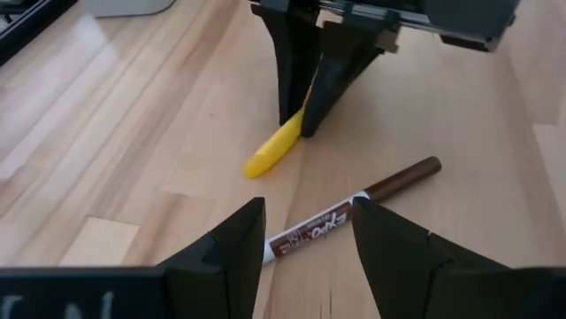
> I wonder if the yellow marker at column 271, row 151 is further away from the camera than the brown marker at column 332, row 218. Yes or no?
Yes
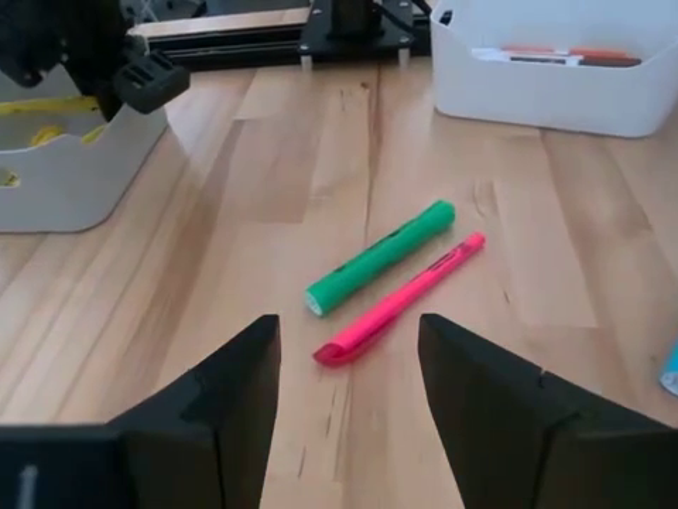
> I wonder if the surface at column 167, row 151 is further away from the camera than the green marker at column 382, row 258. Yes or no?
Yes
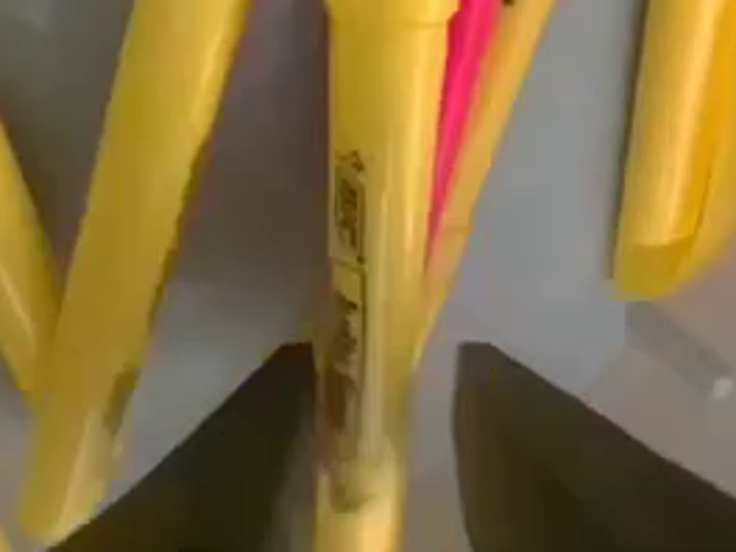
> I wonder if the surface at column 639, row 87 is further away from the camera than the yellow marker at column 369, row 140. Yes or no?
Yes
